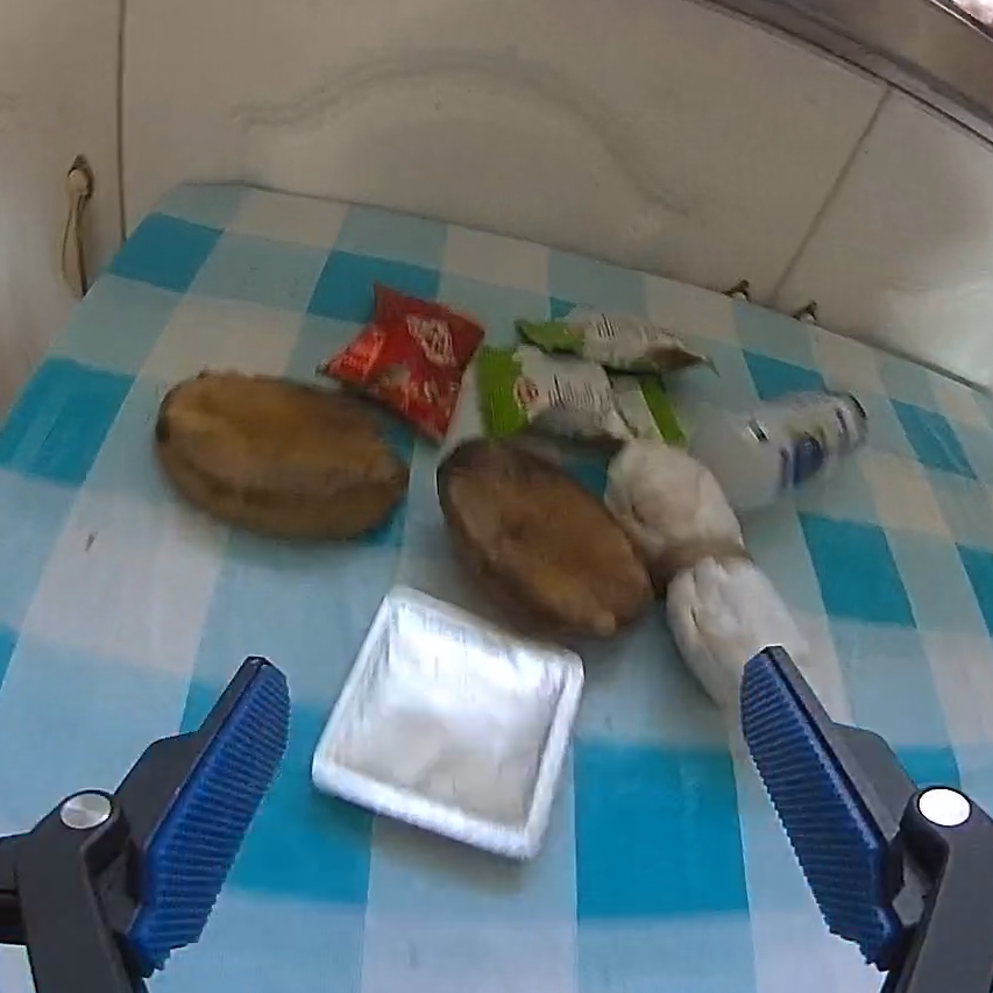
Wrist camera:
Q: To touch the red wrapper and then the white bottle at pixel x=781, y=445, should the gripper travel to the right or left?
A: Right
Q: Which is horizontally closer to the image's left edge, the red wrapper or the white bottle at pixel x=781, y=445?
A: The red wrapper
